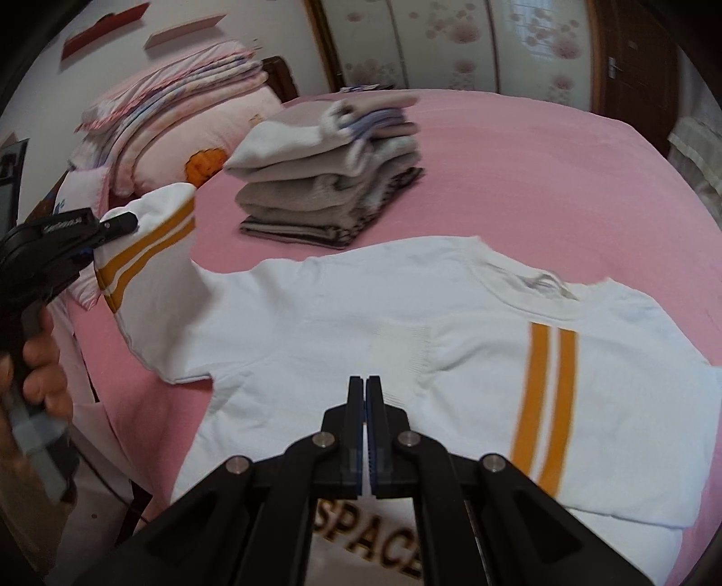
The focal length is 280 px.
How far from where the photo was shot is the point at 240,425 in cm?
21.3

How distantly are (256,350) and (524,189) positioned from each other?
0.439m

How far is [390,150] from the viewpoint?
32.6cm

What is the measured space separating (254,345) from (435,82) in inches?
87.21

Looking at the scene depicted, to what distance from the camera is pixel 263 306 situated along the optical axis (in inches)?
11.73

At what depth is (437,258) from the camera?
27.8 centimetres

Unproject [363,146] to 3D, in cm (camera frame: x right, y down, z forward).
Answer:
(0.1, -19.0, 27.6)

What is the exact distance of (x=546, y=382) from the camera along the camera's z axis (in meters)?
0.179

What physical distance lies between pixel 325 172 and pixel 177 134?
67.8cm

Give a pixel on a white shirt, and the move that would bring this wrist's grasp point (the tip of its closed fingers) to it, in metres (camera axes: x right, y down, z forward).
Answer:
[361, 310], offset (-0.003, -0.037, 0.134)

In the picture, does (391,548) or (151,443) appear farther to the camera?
(151,443)

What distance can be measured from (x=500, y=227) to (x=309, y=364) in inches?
10.94

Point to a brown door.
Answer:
[640,59]

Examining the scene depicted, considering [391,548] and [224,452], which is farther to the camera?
[224,452]

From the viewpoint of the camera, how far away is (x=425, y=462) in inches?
2.65

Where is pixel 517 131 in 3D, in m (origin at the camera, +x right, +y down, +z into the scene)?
(0.404, -0.473, 0.523)

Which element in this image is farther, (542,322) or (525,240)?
(525,240)

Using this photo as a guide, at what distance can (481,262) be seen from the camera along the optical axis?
0.264 metres

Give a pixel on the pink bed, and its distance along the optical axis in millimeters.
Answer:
(518, 180), 369 millimeters

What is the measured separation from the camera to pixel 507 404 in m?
0.179
